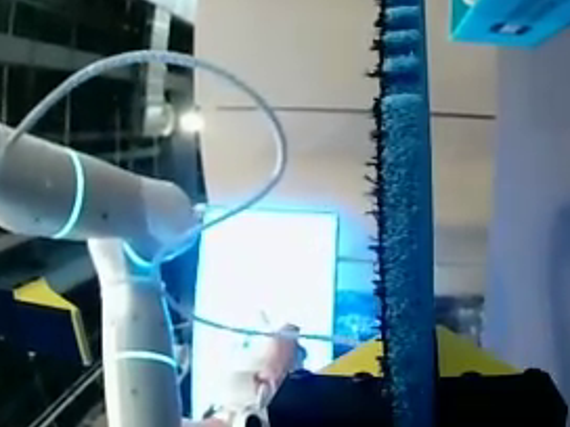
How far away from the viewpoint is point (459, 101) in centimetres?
176.2

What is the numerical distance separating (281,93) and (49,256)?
5.84m

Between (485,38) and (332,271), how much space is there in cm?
147.4

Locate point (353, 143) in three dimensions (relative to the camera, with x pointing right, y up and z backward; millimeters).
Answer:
(304, 316, -1954)

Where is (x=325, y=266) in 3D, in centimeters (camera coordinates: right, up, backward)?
(17.7, -23.8, -196.5)

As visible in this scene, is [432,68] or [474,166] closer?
[432,68]

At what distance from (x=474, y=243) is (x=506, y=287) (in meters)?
1.36

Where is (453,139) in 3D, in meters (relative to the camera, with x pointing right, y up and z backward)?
(0.743, 0.330, -1.837)

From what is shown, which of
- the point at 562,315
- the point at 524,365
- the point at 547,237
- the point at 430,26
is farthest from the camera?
the point at 430,26

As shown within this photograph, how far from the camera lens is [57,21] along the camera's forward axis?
541.1cm

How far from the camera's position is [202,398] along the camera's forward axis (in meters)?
1.85

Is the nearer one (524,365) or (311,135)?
(524,365)

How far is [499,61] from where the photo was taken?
30.96 inches

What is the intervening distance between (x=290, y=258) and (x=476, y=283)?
0.96 meters

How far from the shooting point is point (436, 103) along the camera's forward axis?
1788mm

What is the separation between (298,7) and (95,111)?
19.491ft

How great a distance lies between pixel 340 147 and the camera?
1.98 meters

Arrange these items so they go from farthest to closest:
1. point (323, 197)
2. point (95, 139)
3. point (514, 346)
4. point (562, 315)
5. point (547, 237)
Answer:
1. point (95, 139)
2. point (323, 197)
3. point (514, 346)
4. point (547, 237)
5. point (562, 315)

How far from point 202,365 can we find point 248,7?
1.58m

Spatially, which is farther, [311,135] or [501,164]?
[311,135]

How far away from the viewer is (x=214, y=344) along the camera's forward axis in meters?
1.94

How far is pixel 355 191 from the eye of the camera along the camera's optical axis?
2.05 metres

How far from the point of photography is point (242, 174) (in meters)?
2.17
